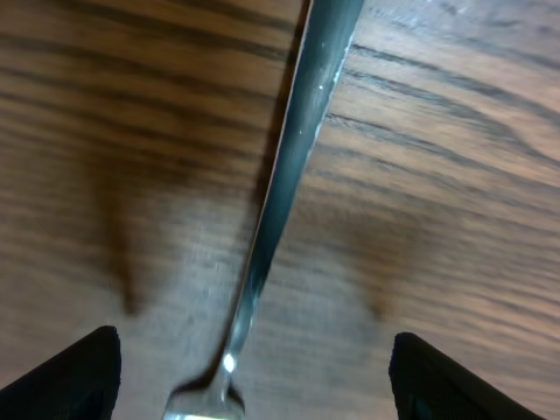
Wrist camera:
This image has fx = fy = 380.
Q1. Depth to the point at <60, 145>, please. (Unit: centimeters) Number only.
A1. 8.4

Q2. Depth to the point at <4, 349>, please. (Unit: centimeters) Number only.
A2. 10.6

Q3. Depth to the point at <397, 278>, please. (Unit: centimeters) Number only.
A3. 10.1

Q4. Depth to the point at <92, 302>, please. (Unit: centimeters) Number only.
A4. 10.1

